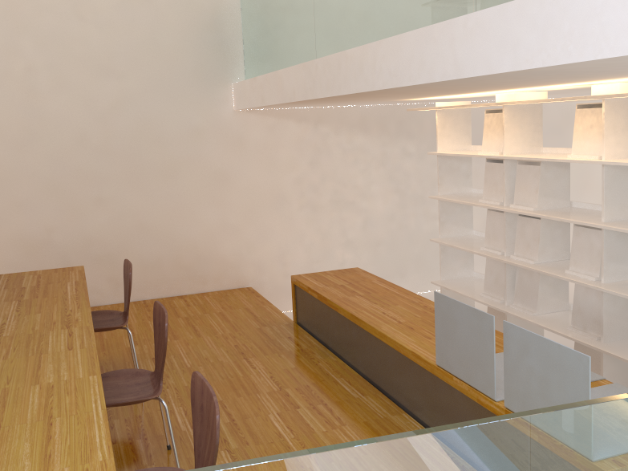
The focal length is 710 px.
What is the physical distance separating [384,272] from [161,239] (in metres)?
2.11

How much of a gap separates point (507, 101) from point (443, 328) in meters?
1.99

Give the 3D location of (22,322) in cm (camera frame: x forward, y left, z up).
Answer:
(317, 128, -38)

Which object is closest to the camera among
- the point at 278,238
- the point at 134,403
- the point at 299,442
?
the point at 134,403

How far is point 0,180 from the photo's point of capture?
5560 millimetres

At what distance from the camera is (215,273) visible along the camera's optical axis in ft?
20.4

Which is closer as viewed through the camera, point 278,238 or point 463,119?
point 463,119

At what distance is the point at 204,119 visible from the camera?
6007mm

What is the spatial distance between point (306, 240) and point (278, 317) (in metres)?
1.31

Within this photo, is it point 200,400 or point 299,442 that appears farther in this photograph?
point 299,442

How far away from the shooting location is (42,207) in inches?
224

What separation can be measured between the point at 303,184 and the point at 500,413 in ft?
13.0

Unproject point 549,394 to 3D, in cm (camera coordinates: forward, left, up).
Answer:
(236, -79, -53)

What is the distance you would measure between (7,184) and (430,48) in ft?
13.1

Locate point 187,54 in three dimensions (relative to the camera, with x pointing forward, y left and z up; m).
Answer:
(5.89, 1.05, 1.50)

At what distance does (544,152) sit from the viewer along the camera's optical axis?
4561mm

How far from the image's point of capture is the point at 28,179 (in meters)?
5.62

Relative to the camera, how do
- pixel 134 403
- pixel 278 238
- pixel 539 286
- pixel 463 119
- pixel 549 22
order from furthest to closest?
pixel 278 238 > pixel 463 119 > pixel 539 286 > pixel 134 403 > pixel 549 22

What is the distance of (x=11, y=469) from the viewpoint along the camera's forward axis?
1.78 m

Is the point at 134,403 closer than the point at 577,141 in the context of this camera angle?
Yes

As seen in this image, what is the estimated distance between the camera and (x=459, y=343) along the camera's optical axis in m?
2.90

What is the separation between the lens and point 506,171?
4508 millimetres

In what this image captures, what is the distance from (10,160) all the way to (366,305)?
3151mm
